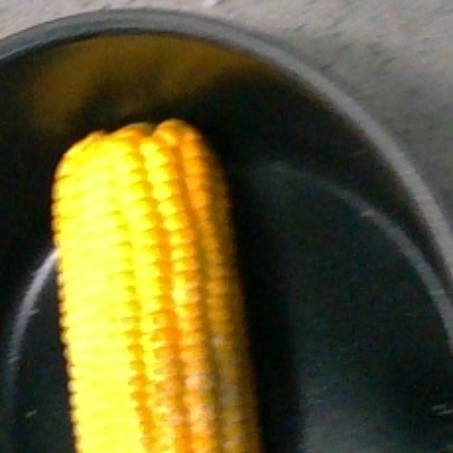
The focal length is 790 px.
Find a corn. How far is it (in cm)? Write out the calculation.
Location: (144, 239)
Endpoints: (71, 408), (253, 387)
Size in the image = √((253 - 71)² + (408 - 387)²) = 183 px
Real size ≈ 4.7 cm
Distance = focal length × real size / size in the image = 790 × 4.7 / 183 = 20.3 cm
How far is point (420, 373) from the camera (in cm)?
20.2
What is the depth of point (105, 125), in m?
0.216
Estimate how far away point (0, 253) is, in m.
0.248
